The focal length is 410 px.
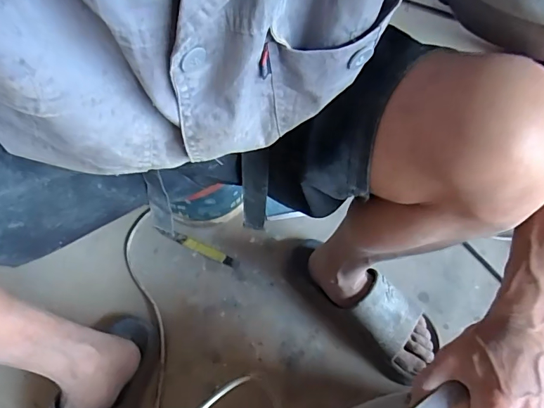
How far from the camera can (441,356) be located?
1.279ft

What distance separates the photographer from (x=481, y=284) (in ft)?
2.23

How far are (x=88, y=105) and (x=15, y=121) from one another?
6.7cm

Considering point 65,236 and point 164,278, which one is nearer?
point 65,236

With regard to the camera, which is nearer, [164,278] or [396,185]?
[396,185]

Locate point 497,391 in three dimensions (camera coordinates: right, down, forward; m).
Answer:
(0.190, 0.158, 0.347)

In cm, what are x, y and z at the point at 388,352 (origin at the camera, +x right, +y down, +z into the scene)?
(16.7, 21.3, 59.0)

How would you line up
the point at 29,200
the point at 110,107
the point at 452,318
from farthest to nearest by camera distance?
1. the point at 452,318
2. the point at 29,200
3. the point at 110,107

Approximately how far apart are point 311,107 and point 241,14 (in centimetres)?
9.1

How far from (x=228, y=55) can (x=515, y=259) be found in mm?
292

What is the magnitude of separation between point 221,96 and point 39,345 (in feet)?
1.31

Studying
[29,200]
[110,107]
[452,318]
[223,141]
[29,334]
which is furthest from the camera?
[452,318]

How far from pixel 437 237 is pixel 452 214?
5.7 centimetres

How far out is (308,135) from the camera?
0.38 meters

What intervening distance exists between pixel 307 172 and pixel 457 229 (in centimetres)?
13.6

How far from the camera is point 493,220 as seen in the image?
0.29 m

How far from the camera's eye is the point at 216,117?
28.5cm

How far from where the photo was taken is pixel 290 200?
0.48 m

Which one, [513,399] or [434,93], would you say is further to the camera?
[513,399]

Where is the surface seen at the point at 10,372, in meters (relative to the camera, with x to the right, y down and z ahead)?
(-0.401, 0.258, 0.633)

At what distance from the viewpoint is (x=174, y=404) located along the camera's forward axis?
58.9 centimetres

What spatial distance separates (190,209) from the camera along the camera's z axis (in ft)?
2.29

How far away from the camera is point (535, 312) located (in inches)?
13.89
